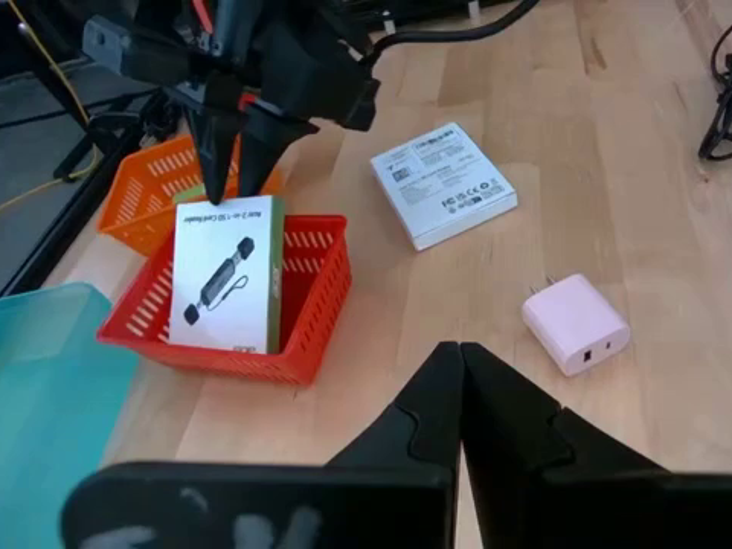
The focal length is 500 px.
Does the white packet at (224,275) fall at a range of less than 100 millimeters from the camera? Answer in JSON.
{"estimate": false}
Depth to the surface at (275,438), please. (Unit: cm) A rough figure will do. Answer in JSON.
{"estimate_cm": 31}
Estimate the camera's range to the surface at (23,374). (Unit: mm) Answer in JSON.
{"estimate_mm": 429}
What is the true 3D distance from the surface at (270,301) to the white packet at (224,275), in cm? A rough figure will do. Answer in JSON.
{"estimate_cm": 4}
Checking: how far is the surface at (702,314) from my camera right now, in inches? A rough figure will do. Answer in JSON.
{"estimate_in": 11}
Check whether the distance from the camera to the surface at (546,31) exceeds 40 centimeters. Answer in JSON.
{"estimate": true}
